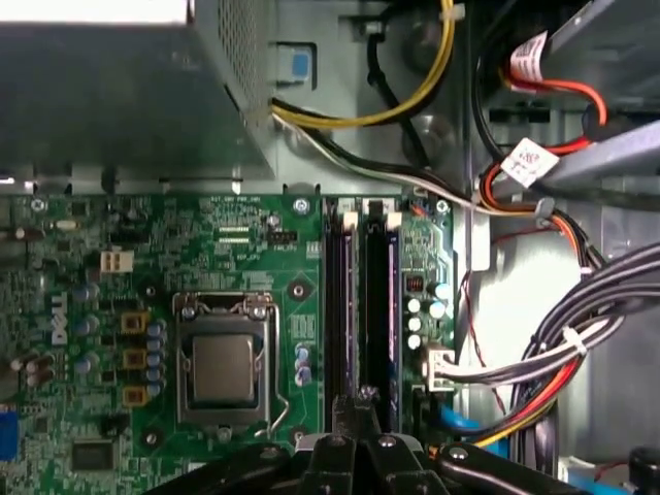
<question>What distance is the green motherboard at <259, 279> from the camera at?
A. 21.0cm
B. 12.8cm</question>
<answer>A</answer>
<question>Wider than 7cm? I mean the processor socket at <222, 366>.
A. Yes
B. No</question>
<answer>B</answer>
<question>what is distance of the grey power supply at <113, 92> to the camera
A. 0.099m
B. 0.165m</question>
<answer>A</answer>
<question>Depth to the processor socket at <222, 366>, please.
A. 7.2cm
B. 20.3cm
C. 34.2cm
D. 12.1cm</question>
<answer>B</answer>
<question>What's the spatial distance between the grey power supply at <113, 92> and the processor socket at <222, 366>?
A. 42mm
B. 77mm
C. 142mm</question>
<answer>C</answer>
